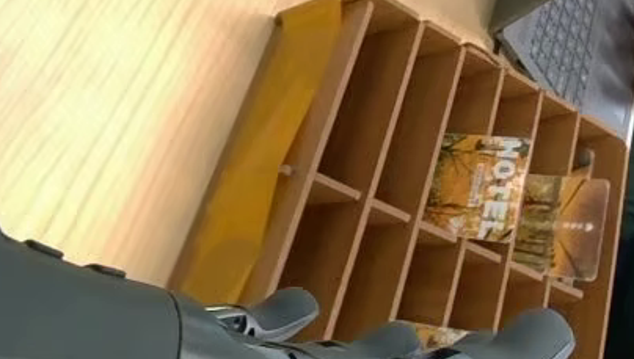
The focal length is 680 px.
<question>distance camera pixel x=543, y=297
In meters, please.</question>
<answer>0.314 m.</answer>
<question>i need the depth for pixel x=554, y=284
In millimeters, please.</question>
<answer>319 mm.</answer>
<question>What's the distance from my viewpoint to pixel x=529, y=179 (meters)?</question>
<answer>0.338 m.</answer>
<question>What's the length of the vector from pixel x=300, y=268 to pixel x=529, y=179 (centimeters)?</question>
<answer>12.7 cm.</answer>
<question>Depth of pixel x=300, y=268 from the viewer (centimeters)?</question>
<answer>30.8 cm.</answer>
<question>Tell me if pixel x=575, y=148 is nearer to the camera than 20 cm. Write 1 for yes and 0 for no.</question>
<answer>0</answer>
